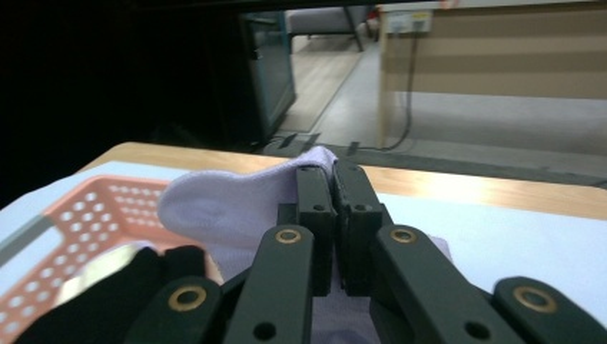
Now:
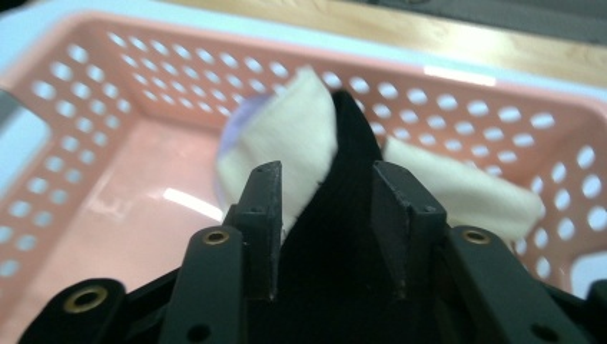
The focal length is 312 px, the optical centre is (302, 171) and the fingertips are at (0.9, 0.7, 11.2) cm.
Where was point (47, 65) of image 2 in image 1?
[72, 202]
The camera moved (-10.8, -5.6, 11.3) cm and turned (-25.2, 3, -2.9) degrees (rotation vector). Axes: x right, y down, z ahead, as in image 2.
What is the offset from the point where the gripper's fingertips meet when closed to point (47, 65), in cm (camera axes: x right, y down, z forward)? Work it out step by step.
Match in image 1: (72, 202)
Lens distortion: small
Without the rotation = (72, 202) rotated by (25.2, -3, 2.9) degrees = (31, 45)
Disparity in y = 45 - 65 = -20 px
Pixels from centre = 45 - 171 = -126 px
Depth = (focal length * move down - pixels from centre * move ahead) / disparity = (312 * (-5.6) - (-126) * 11.3) / (-20) = (-1747.2 - (-1423.8)) / (-20) = -323.4 / (-20) = 16.2 cm
Right of the camera = (x - centre x) * depth / focal length = (47 - 302) * 16.2 / 312 = -13.2 cm
Down from the camera = (y - centre y) * depth / focal length = (65 - 171) * 16.2 / 312 = -5.5 cm
Offset = (right, down, depth) - fingertips = (-13.2, -5.5, 16.2) - (0.9, 0.7, 11.2) = (-14.1, -6.2, 5.0) cm
Between the fingers? no
